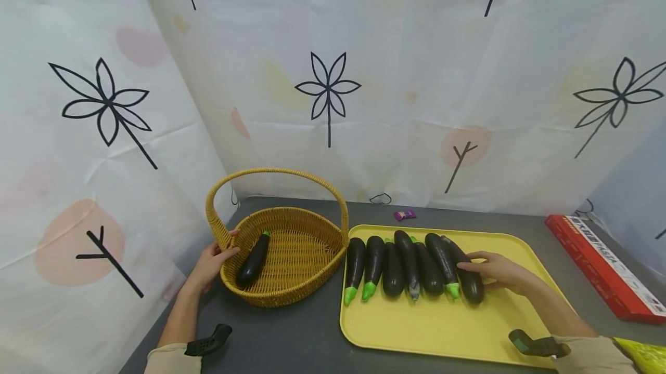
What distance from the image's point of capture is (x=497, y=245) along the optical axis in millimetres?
567

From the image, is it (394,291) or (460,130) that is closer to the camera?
(394,291)

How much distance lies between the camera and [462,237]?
0.587m

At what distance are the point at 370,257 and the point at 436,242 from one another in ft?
0.548

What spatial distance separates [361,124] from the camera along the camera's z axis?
562 millimetres

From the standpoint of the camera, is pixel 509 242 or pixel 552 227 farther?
pixel 552 227

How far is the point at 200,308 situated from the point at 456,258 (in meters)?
0.539

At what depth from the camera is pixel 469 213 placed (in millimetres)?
714

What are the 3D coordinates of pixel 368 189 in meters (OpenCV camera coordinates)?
(0.097, 0.010, 0.707)

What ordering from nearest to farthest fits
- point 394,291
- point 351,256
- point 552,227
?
point 394,291, point 351,256, point 552,227

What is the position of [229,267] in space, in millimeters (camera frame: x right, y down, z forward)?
(-212, 181, 489)

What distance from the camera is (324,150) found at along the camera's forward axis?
59.9 cm

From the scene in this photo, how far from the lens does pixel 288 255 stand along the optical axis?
57.6 centimetres

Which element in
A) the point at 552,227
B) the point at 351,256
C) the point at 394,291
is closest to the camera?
the point at 394,291

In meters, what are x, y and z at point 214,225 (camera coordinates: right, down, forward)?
(-0.226, 0.080, 0.457)

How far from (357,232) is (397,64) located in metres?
0.424

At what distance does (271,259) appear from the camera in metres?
0.563

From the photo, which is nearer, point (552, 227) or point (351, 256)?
point (351, 256)

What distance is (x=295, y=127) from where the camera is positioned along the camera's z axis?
55.2 cm

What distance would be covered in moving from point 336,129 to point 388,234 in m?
0.310

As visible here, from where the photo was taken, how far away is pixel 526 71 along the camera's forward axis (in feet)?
1.537

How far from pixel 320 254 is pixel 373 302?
0.163 m

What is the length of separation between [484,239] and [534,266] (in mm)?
108
